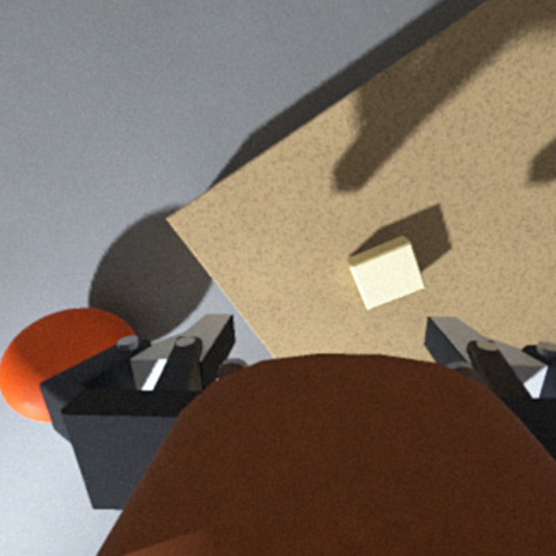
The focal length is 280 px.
The ball located at (54, 354) sits 14 cm from the camera.
From the box located at (458, 182) to the block located at (386, 272) it is 5 cm.
The depth at the box located at (458, 182) is 11 cm.
